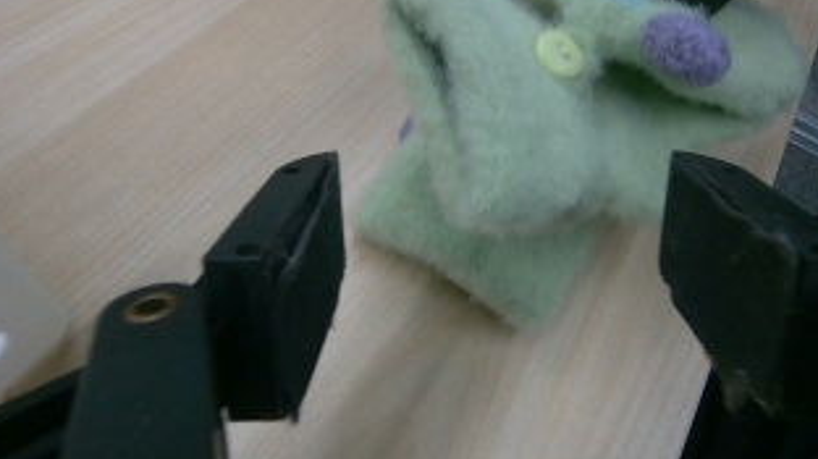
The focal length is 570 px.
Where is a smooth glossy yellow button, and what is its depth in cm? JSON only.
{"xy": [562, 53], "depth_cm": 11.9}
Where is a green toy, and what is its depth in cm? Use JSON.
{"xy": [559, 150], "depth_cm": 11.1}
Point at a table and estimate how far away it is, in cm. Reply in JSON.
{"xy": [166, 3], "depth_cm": 19.6}
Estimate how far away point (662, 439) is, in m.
0.144
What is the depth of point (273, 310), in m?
0.068
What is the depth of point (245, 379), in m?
0.069
